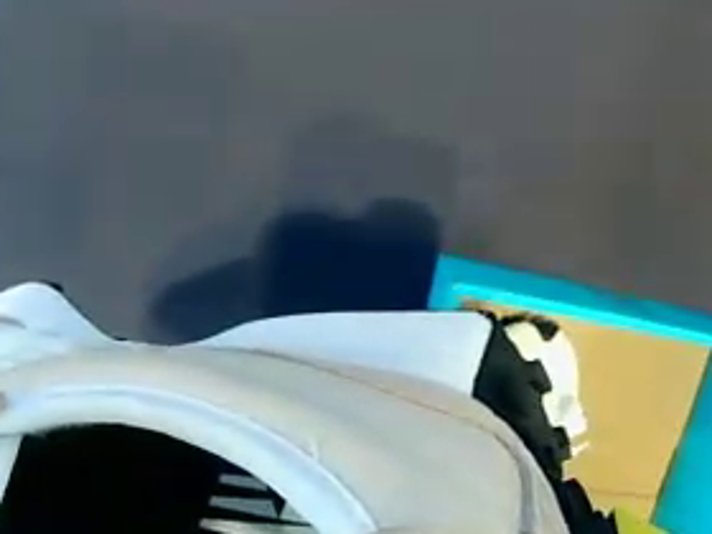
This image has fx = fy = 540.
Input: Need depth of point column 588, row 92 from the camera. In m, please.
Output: 0.432 m
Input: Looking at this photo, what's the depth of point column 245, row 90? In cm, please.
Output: 46.6 cm
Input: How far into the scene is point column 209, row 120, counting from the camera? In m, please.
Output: 0.473 m
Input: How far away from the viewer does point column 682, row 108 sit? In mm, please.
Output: 421 mm
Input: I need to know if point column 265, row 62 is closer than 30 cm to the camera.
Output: no
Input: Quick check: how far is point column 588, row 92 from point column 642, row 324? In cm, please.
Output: 22.8 cm
